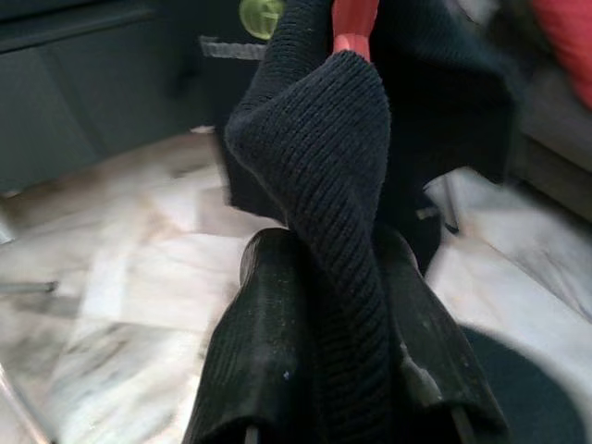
In terms of distance from the camera, does point (84, 90) exceed point (106, 234)? Return a boolean.

False

From where this photo was taken, how far away is point (480, 282), in centimeters? Digits only.

85.2

Distance between point (91, 276) and point (480, 282) please
[centimeters] Digits only.

94.3

Which of point (91, 276) and point (339, 189) is the camera farther from?

point (91, 276)

Estimate the distance that separates point (339, 189) and point (284, 173). [centimeters] Digits only.

1.0

Using depth, how far is point (84, 90) from point (106, 234), in centimeters? Digits only.

37.8

